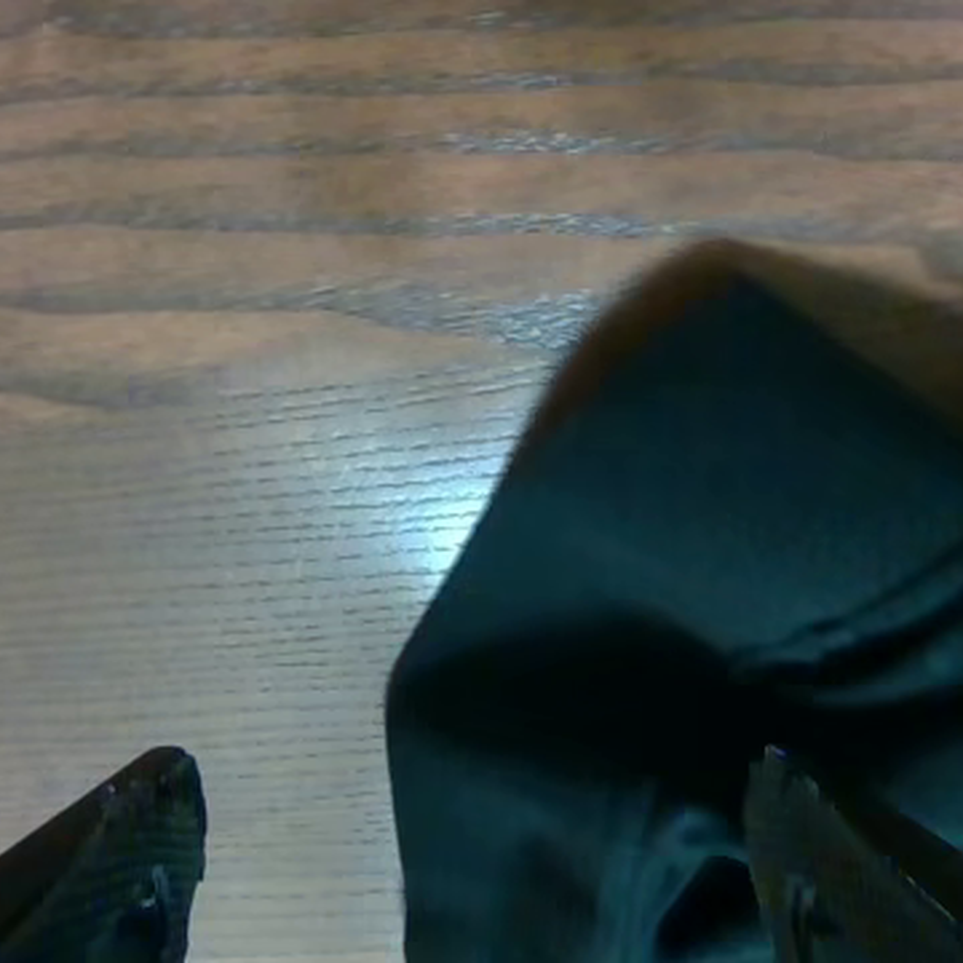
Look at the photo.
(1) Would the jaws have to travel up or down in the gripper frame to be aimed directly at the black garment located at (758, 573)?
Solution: Down
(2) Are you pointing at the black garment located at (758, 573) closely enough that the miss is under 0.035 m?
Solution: No
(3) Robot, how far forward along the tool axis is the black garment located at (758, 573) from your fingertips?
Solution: 8.0 cm
